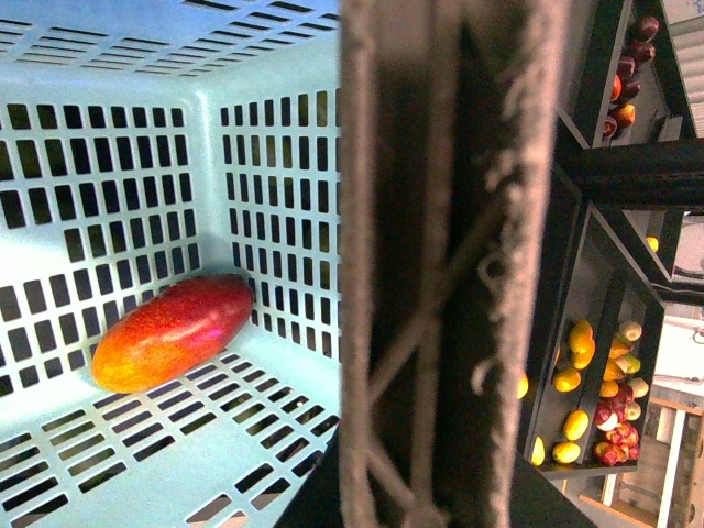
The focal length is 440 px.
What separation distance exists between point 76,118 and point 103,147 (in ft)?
0.07

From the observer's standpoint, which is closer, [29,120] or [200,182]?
[29,120]

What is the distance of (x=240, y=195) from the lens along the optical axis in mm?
315

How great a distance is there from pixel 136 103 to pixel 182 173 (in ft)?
0.18

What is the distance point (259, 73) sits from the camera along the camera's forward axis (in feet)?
0.88

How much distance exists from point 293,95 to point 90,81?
0.401 ft

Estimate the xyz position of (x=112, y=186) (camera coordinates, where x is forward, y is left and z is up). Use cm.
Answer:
(25.3, 13.9, 4.9)

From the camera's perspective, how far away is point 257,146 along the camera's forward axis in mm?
301

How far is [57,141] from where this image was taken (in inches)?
9.19

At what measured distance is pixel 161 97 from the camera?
29.8cm

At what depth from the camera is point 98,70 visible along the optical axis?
259 millimetres

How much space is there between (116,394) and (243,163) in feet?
0.61

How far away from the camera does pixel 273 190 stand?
28.2 centimetres

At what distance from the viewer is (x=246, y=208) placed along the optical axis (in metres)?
0.30

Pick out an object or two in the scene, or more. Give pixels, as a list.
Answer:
- mango [169,331]

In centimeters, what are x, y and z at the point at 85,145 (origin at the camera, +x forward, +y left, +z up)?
(24.5, 15.0, 7.0)
